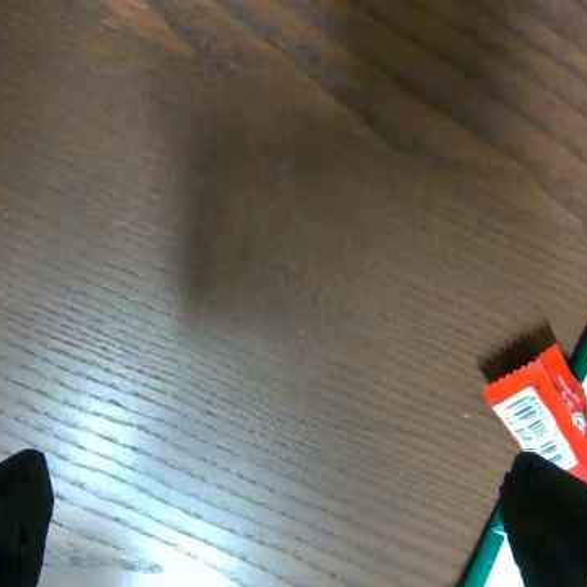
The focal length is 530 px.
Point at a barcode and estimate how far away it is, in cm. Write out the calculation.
Pixel: (527, 418)
Opposite edges: (520, 446), (555, 421)
Apparent size = √((555 − 520)² + (446 − 421)²) = 43 px
Real size ≈ 1.5 cm
Depth = focal length × real size ÷ apparent size = 530 × 1.5 ÷ 43 = 18.5 cm
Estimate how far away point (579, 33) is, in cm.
19.5
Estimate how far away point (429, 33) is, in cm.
19.2
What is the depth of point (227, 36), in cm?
18.8
